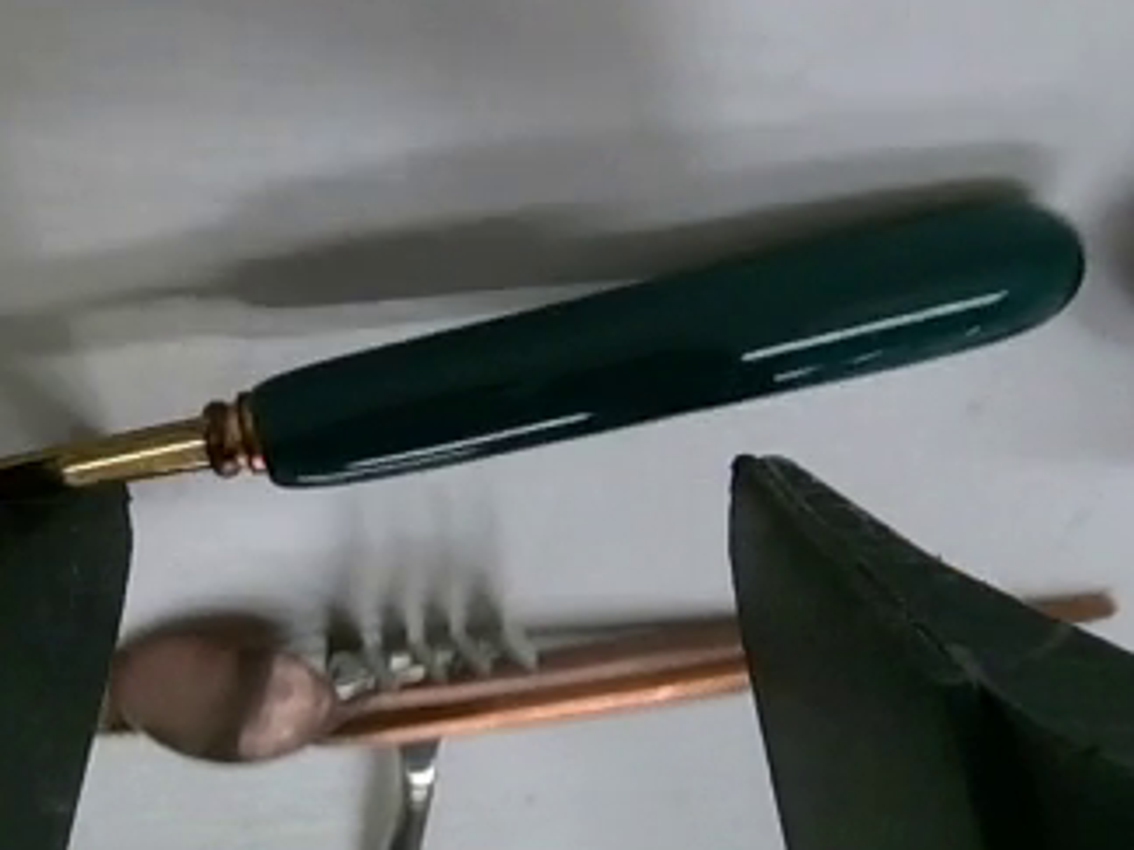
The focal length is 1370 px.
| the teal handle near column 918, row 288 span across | 13mm |
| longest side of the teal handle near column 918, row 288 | 82mm |
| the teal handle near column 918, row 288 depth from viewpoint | 132mm |
